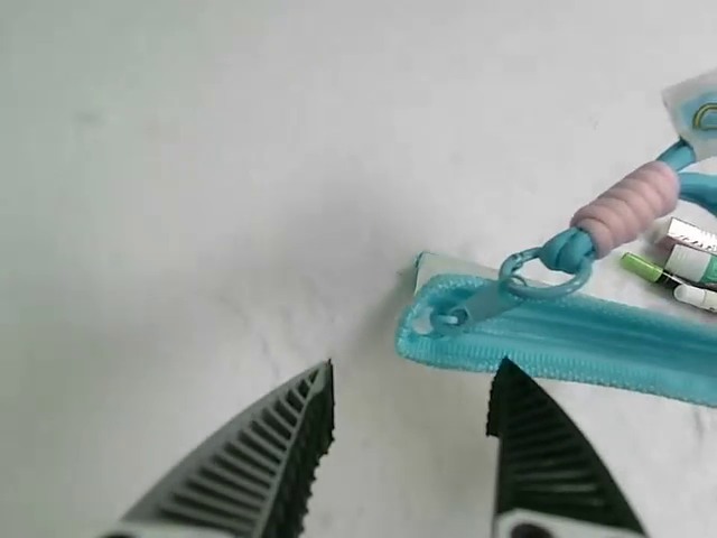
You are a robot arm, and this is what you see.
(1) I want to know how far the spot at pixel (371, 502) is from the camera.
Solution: 26.4 centimetres
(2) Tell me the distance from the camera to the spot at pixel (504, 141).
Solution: 33.3 centimetres
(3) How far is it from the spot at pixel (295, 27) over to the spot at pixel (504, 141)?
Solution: 17.7 centimetres
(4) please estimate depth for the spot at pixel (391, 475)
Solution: 26.8 centimetres
